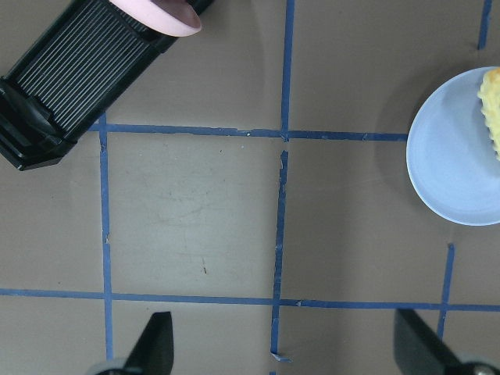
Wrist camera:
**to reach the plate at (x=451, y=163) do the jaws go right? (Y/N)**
Y

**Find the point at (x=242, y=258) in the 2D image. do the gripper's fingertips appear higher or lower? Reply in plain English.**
The gripper's fingertips are lower in the 2D image.

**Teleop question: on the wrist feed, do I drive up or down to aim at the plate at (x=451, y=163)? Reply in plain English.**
To point right at the plate at (x=451, y=163), the image-frame shift for the gripper is up.

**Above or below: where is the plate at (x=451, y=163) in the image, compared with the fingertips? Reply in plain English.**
In the image, the plate at (x=451, y=163) is above the fingertips.

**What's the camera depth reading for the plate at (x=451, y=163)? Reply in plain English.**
The plate at (x=451, y=163) is at a depth of 18.8 inches.

